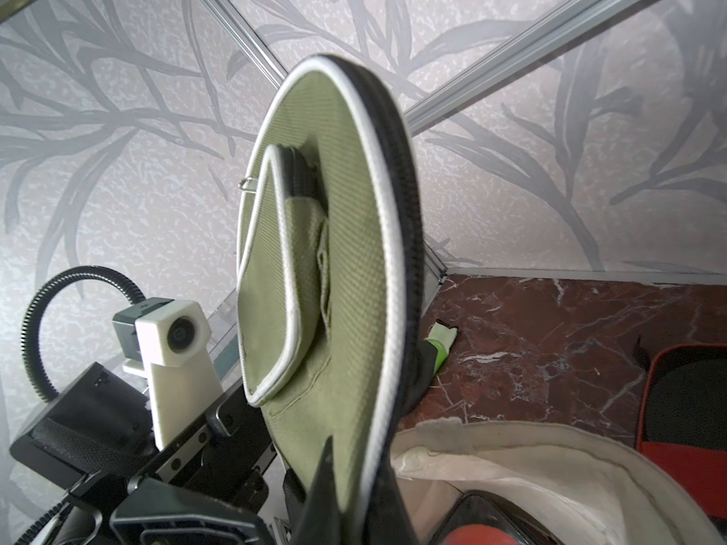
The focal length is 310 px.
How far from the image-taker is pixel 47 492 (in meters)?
0.51

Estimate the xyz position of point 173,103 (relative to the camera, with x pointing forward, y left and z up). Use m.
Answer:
(0.594, 0.378, 0.314)

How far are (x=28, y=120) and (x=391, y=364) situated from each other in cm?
76.7

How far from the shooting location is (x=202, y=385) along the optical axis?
196 millimetres

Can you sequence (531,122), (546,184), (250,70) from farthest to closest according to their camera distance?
(250,70) > (546,184) > (531,122)

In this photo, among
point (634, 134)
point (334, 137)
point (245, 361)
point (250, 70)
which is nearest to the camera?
point (334, 137)

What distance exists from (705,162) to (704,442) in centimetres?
28.6

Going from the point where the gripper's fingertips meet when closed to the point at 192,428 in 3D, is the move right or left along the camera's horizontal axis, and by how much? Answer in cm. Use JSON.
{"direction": "left", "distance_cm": 10.3}

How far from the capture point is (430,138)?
1.891 ft

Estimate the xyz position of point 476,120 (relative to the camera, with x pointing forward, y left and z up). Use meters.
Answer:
(0.497, -0.179, 0.226)

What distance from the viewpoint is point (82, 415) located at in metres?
0.17

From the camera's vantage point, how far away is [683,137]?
1.192 feet

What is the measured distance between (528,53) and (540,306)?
15.68 inches

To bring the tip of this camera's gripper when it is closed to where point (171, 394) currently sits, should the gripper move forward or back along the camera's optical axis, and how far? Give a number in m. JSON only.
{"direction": "forward", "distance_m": 0.083}

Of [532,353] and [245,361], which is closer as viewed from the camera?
[245,361]

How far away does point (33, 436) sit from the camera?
164mm

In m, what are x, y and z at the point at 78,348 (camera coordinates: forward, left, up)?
(0.551, 0.535, -0.133)

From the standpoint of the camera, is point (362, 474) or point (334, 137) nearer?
point (362, 474)

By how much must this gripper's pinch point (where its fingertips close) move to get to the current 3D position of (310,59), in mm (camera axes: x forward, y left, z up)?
(2, 14, 114)

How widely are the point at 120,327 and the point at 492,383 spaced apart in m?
0.55

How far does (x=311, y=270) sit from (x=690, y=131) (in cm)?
47.7

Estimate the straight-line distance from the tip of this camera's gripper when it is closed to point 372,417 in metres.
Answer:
0.04

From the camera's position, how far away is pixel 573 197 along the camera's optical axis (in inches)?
19.71

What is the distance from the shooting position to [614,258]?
0.54 m

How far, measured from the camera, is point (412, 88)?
20.21 inches

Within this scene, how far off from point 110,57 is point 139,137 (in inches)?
5.19

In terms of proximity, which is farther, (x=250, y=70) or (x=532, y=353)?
(x=250, y=70)
